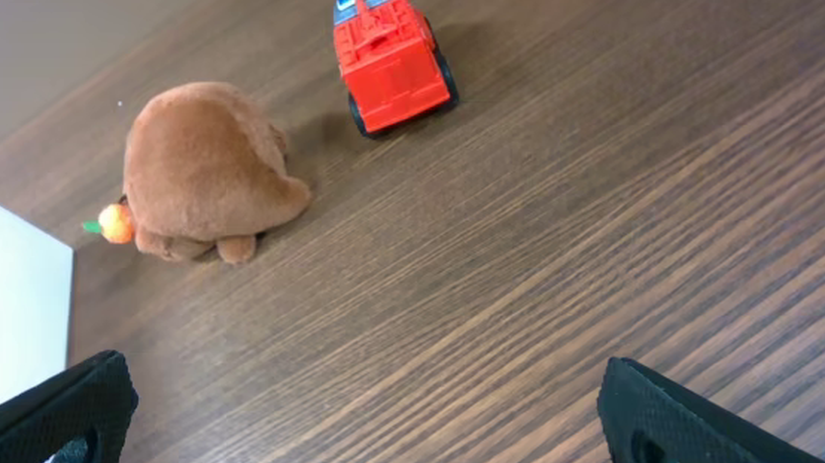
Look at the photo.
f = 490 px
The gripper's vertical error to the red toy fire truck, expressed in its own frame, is 3 cm up.
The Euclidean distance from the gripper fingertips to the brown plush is 18 cm.
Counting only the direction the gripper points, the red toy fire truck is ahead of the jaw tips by 18 cm.
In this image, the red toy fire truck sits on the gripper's right.
